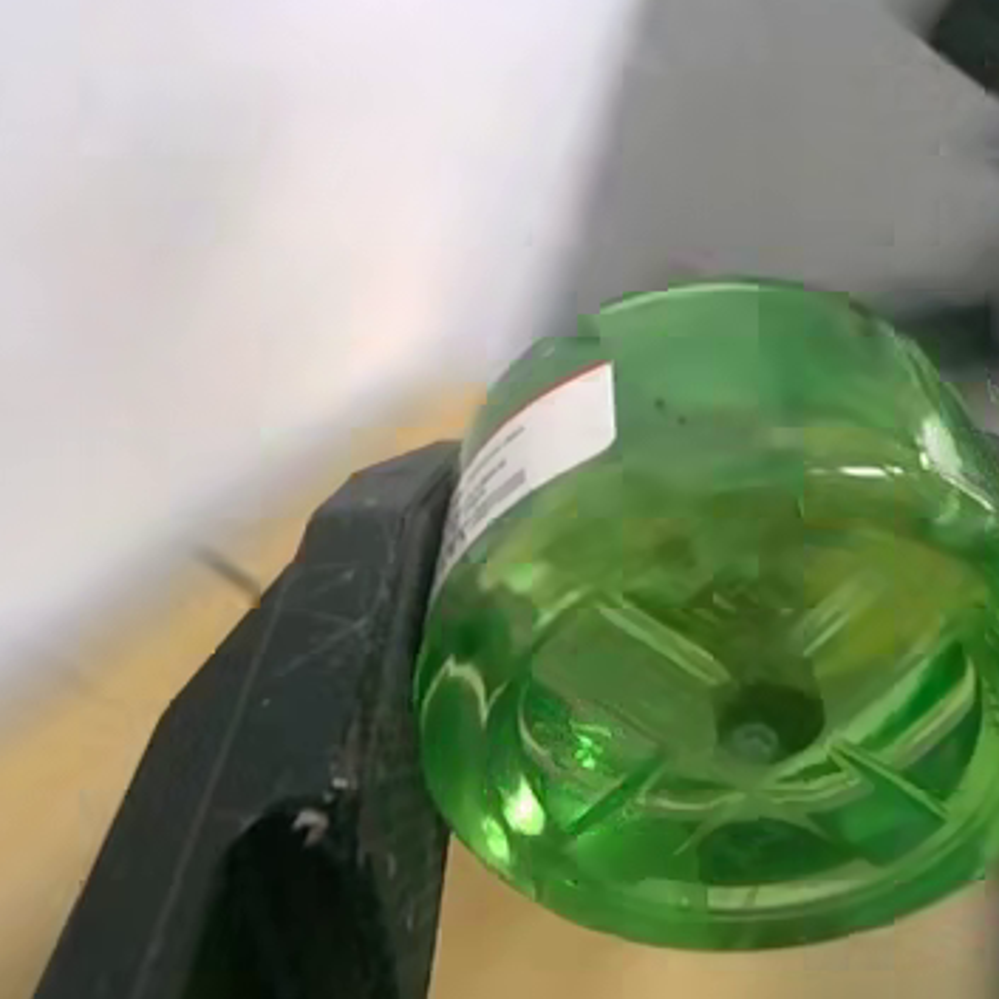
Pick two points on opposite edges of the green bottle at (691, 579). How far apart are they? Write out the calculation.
Actual size ~ 4.6 cm
Opposite edges: (564, 336), (871, 923)
Size in pixels = sqrt((871 - 564)**2 + (923 - 336)**2) = 662 px
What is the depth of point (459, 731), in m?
0.070
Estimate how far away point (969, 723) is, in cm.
7.1
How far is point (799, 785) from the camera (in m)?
0.074
